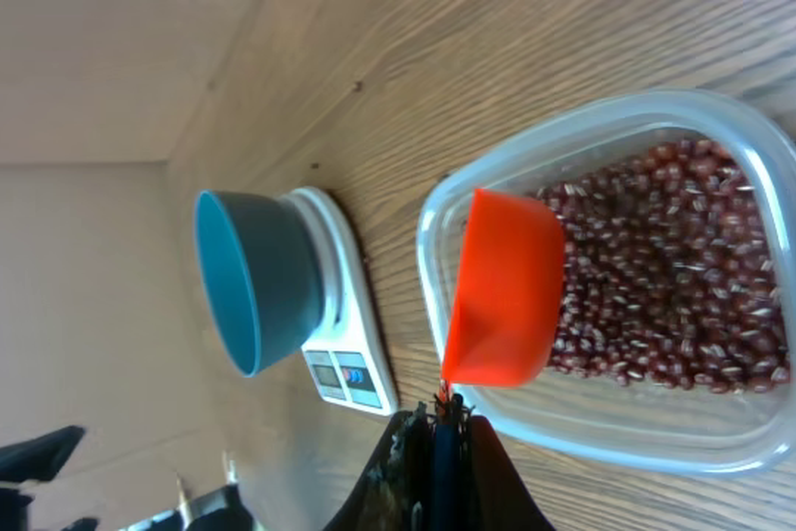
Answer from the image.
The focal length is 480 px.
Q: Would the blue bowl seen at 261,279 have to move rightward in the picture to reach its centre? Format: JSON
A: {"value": "yes"}
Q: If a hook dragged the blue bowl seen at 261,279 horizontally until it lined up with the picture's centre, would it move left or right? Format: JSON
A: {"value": "right"}
